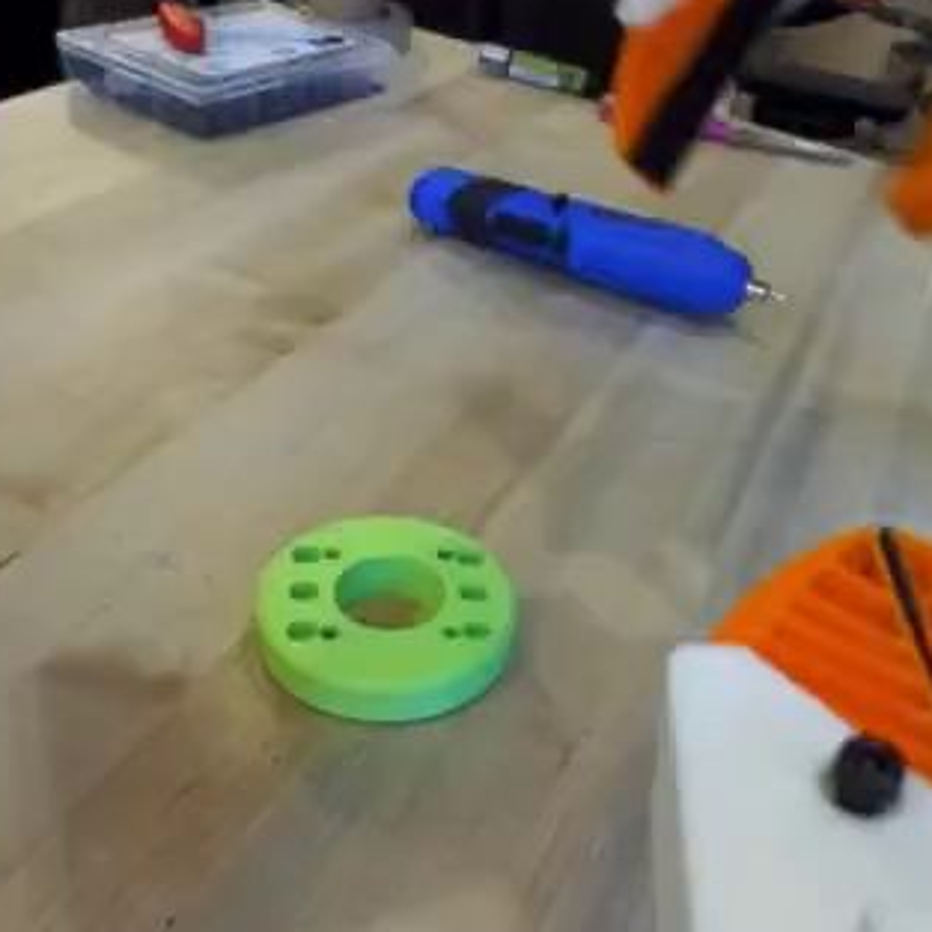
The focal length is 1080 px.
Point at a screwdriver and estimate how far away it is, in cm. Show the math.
Position in the image: (650, 260)
Opposite edges: (417, 181), (767, 298)
Apparent size = √((767 − 417)² + (298 − 181)²) = 369 px
Physical size ≈ 21.8 cm
Depth = focal length × physical size / apparent size = 1080 × 21.8 / 369 = 63.8 cm
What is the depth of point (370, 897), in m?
0.305
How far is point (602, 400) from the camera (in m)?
0.538
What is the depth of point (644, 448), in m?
0.511
